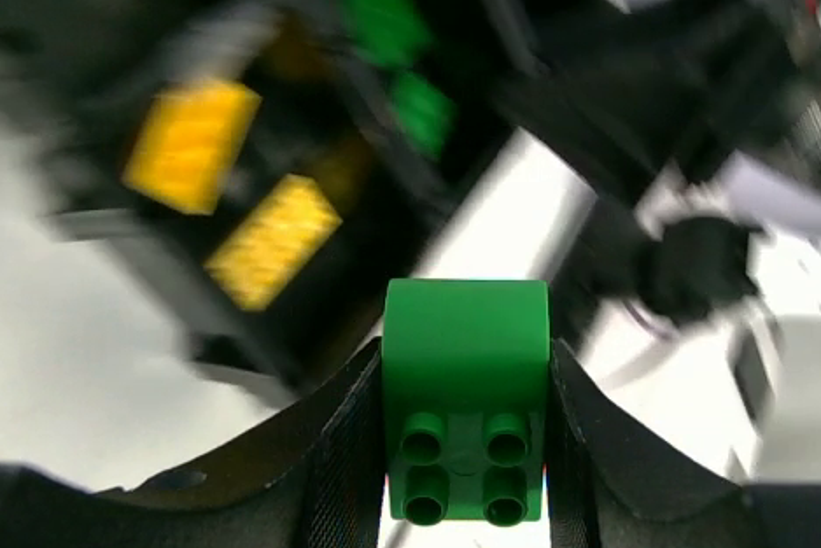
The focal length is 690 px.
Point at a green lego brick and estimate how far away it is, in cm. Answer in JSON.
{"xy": [468, 344], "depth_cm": 12.5}
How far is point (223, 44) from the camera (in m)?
0.249
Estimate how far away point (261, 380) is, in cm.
28.5
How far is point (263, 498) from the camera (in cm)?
7.2
